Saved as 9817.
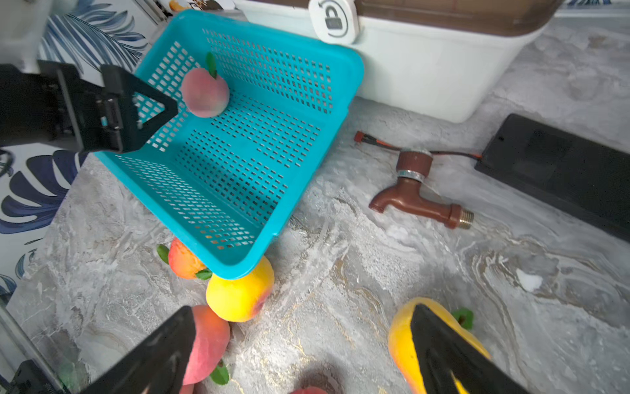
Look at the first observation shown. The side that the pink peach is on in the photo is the left.
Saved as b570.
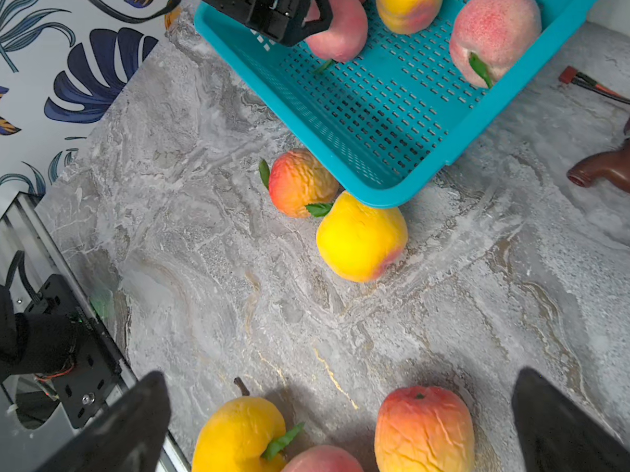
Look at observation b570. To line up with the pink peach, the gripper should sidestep right.
